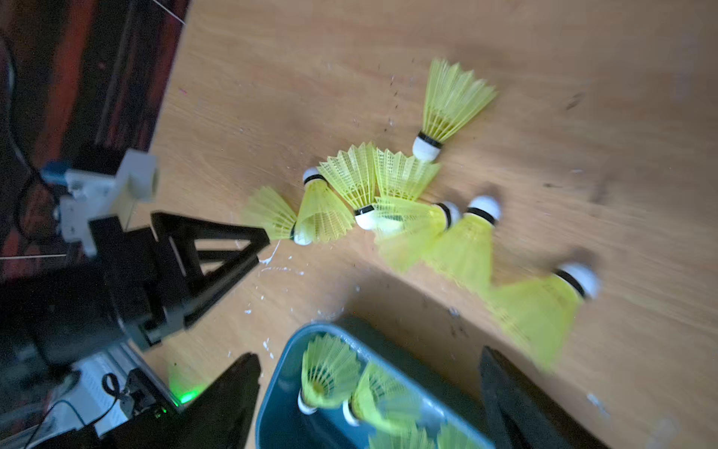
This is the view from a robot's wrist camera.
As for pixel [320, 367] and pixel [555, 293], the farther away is pixel [320, 367].
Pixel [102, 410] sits 0.45m from the camera.
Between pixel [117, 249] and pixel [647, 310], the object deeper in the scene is pixel [647, 310].
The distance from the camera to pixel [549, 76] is 0.22m.
